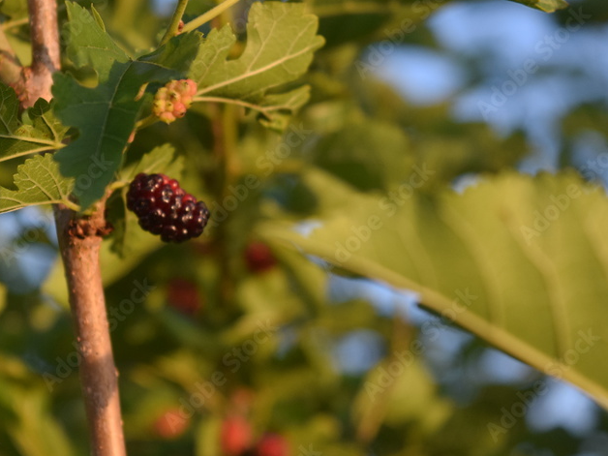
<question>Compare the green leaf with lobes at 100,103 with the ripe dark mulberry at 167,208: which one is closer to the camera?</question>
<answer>the green leaf with lobes</answer>
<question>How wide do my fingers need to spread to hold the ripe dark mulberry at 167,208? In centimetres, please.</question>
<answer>about 1.6 cm</answer>
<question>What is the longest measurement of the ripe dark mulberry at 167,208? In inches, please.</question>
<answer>about 0.9 in</answer>
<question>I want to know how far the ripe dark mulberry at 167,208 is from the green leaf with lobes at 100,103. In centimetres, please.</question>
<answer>about 7.1 cm</answer>
